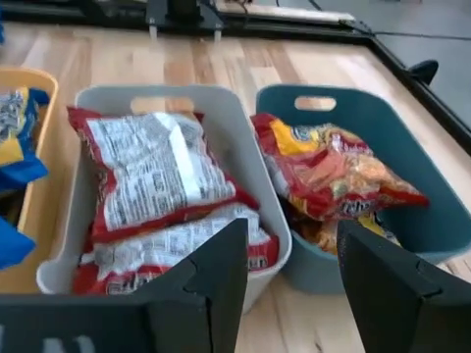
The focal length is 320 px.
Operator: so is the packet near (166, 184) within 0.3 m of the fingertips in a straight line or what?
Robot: yes
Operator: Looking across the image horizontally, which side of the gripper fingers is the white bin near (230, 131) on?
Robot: left
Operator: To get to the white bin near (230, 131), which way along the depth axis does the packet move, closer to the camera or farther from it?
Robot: farther
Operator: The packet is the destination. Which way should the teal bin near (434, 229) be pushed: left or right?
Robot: left
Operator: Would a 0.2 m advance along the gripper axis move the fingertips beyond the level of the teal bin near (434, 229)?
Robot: yes
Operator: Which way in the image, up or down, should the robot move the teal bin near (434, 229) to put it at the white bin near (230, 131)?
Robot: up
